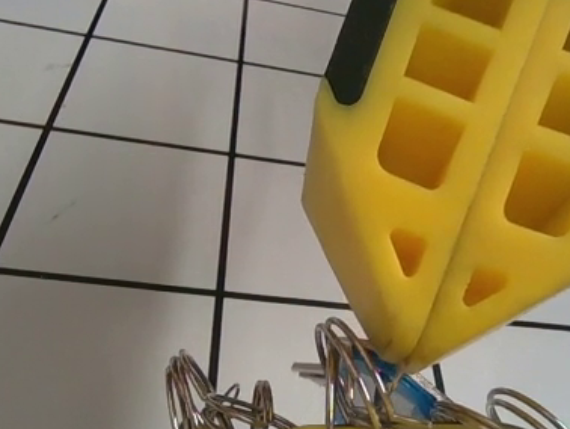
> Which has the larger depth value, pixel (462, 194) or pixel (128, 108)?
pixel (128, 108)
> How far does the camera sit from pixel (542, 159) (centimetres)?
8
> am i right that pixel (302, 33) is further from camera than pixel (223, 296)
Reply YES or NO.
YES.
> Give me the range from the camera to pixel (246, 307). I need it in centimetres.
27
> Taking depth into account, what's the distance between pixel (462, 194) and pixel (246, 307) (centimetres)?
20
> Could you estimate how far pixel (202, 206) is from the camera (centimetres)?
31
